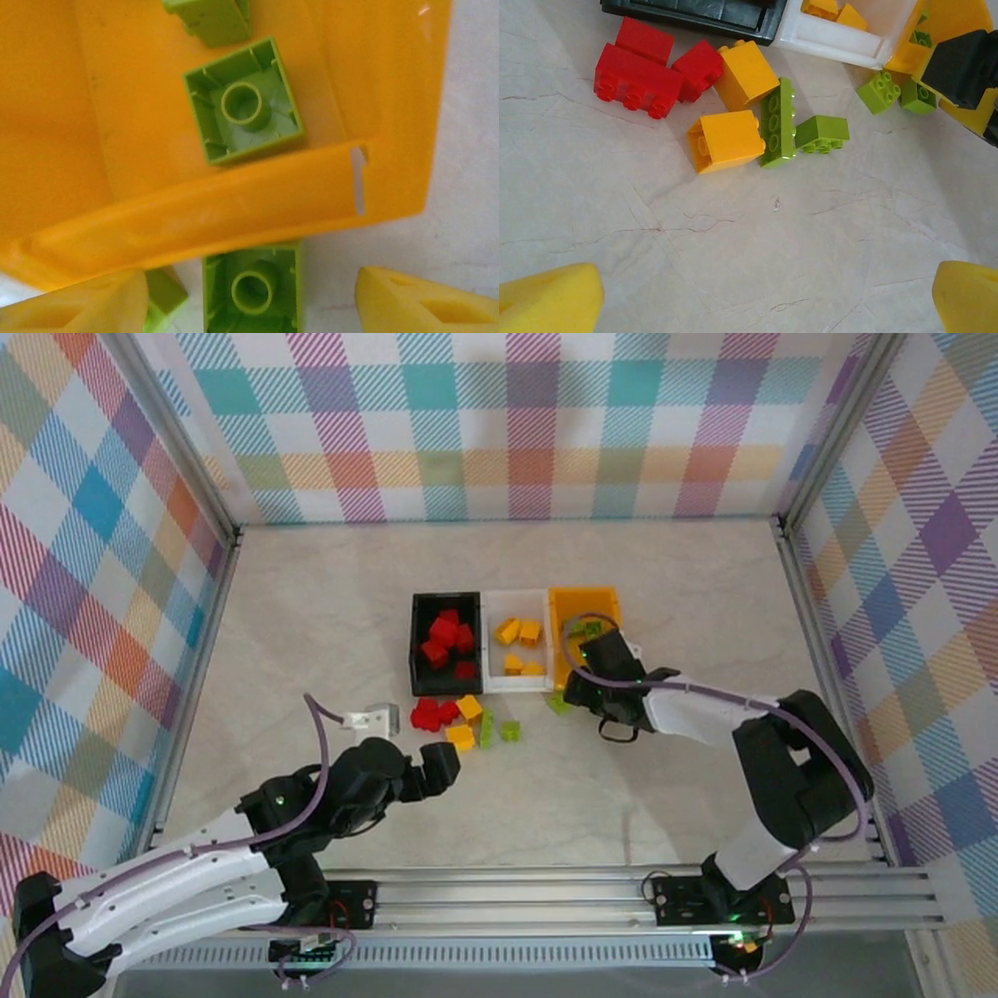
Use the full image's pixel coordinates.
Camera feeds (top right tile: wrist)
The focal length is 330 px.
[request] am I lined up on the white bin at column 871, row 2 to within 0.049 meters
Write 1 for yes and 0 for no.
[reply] 0
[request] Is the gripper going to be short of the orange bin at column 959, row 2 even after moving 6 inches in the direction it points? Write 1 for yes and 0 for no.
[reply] 1
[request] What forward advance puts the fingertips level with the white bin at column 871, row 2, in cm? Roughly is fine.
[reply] 28 centimeters
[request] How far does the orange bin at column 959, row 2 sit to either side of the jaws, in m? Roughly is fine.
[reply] right by 0.21 meters
